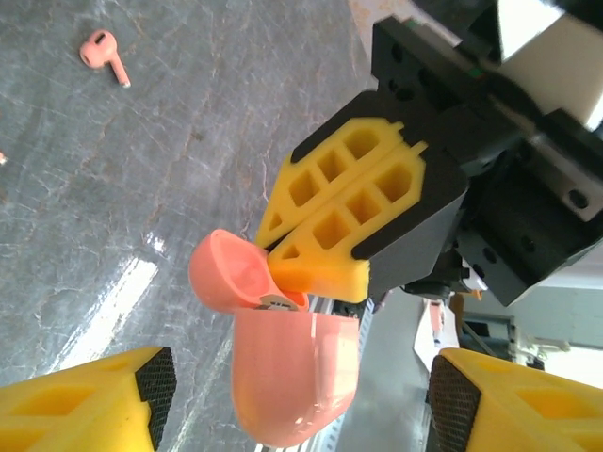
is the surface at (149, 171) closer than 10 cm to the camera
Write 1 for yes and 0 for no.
0
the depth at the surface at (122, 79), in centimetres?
Its depth is about 23.1 cm.
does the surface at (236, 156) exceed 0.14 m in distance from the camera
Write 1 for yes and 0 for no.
1
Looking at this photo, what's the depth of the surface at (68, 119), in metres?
About 0.210 m from the camera.
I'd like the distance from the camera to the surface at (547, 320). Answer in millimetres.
Around 2782 mm.
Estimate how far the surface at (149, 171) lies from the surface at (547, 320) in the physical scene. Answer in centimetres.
Approximately 331.1 cm.
